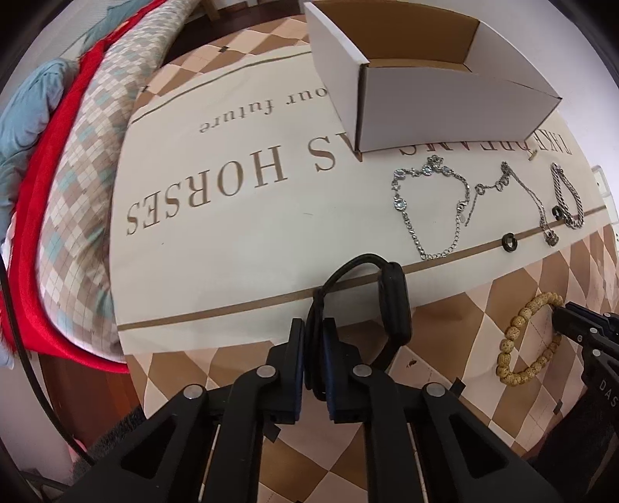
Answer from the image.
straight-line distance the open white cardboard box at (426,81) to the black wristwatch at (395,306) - 4.5 inches
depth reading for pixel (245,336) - 5.2 inches
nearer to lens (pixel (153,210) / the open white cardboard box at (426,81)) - The open white cardboard box at (426,81)
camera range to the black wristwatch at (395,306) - 4.2 inches
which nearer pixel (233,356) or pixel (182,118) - Pixel (233,356)
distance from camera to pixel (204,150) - 6.2 inches
